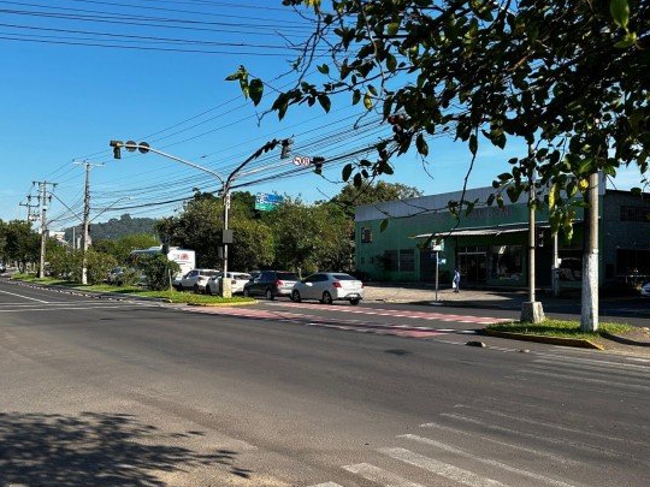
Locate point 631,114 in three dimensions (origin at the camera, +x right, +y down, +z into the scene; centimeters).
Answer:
(144, -61, 315)

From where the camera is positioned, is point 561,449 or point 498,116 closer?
point 498,116

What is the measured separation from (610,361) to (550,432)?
673 cm

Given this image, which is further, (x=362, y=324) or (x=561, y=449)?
(x=362, y=324)

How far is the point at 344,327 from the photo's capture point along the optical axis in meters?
19.7

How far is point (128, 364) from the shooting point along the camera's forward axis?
11703mm

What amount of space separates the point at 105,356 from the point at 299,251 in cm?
3764

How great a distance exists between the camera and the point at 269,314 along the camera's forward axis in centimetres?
2549

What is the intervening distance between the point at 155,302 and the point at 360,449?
29176mm

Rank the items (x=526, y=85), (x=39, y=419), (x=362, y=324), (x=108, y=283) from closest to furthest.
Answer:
(x=526, y=85)
(x=39, y=419)
(x=362, y=324)
(x=108, y=283)

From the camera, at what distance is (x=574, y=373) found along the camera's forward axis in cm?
1111

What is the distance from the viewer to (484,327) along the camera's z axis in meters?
19.5

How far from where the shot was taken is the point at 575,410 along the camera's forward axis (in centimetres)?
805

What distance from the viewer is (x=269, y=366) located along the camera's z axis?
11.7m

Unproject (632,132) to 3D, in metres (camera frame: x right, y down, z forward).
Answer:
(1.39, -0.50, 3.03)

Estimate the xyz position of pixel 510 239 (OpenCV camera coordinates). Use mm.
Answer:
(10564, -191, 37586)

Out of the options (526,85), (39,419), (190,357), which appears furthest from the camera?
(190,357)

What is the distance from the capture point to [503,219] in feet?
149

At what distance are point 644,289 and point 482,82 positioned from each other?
3513cm

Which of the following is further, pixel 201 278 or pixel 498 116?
pixel 201 278

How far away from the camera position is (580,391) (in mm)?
9377

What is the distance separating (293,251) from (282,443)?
145 feet

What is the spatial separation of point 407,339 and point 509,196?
516 inches
